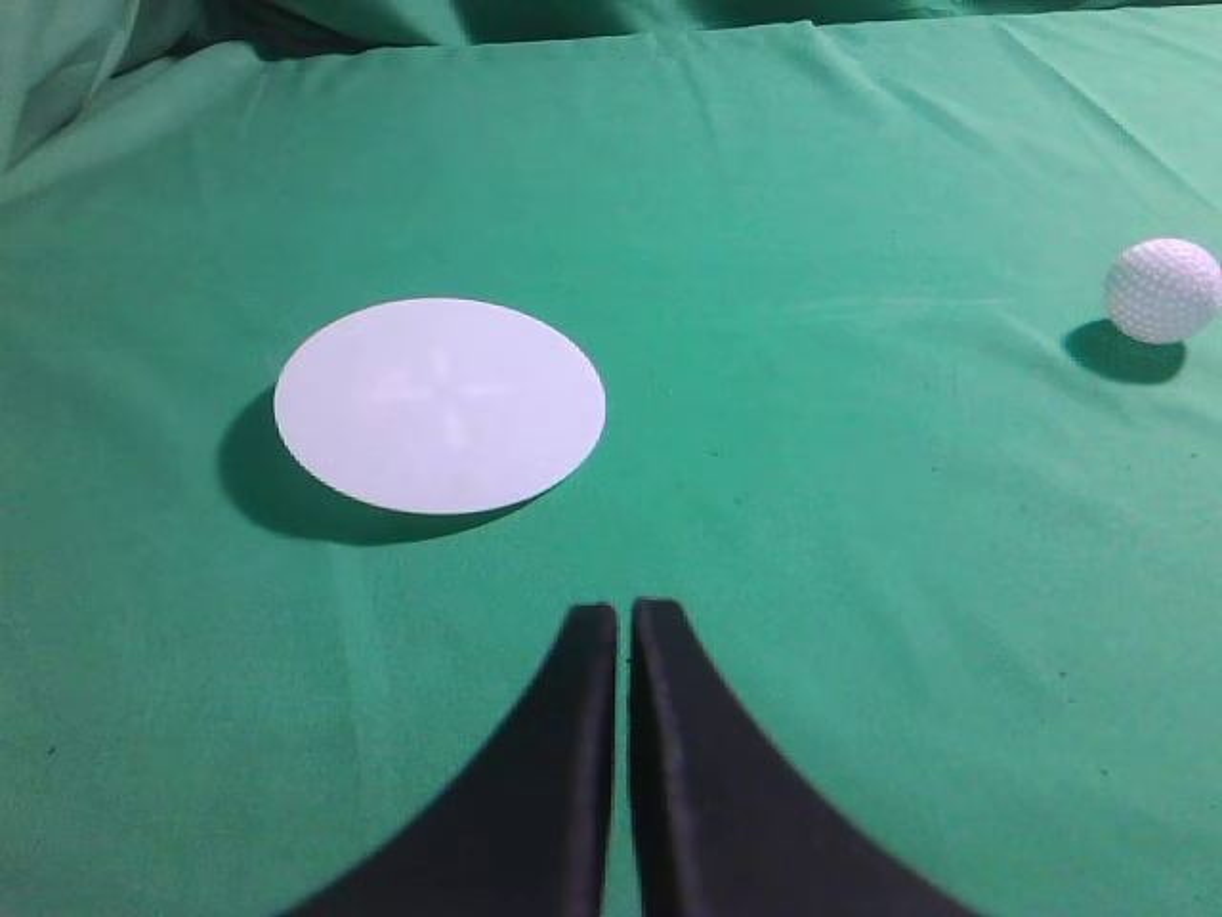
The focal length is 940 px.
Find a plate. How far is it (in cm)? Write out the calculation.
Location: (440, 404)
Edges: (273, 406), (606, 406)
Apparent span = 606 - 273 = 333 px
Physical span ≈ 12.0 cm
Depth = focal length × physical span / apparent span = 940 × 12.0 / 333 = 33.9 cm
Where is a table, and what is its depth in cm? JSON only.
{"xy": [821, 572], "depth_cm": 29.1}
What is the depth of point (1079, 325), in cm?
38.7
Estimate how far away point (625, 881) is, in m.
0.23
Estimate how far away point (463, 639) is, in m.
0.28
